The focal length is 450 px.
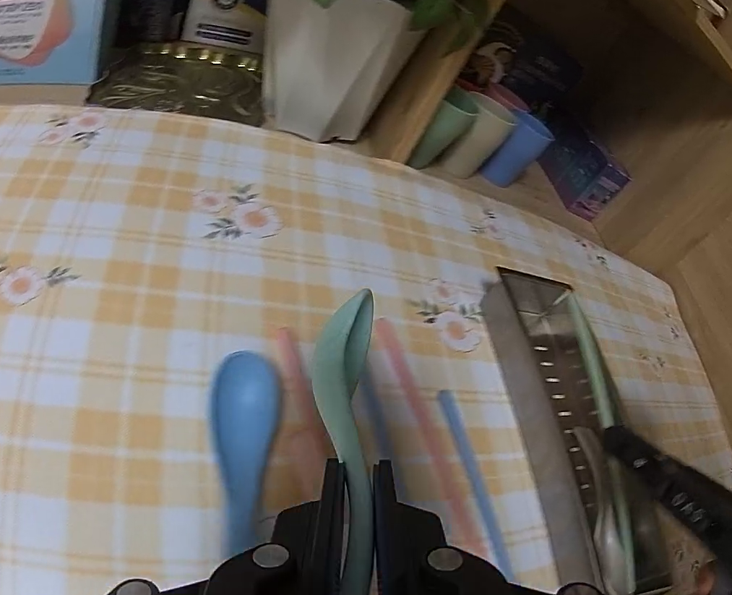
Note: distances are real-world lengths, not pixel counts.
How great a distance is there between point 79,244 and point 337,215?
0.672ft

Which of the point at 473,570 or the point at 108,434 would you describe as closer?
the point at 473,570

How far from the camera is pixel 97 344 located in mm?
217

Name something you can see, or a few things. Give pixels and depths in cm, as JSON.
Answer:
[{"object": "green spoon", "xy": [345, 376], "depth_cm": 14.2}]

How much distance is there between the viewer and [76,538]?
151 millimetres

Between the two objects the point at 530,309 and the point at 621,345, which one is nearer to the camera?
the point at 530,309

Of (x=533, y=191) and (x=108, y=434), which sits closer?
(x=108, y=434)

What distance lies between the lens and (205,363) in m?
0.24

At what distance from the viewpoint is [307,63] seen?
0.39m

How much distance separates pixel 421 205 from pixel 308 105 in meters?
0.16

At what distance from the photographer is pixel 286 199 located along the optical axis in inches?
14.06

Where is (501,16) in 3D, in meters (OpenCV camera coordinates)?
(0.190, -0.406, 0.520)

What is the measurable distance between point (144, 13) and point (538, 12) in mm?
621

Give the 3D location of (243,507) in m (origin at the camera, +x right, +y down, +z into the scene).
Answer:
(-0.060, 0.101, 0.192)

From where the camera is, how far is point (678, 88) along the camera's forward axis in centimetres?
53.3

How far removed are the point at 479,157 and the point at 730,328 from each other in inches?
18.87

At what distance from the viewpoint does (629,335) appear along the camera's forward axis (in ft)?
1.56

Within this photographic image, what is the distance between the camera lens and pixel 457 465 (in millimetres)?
263
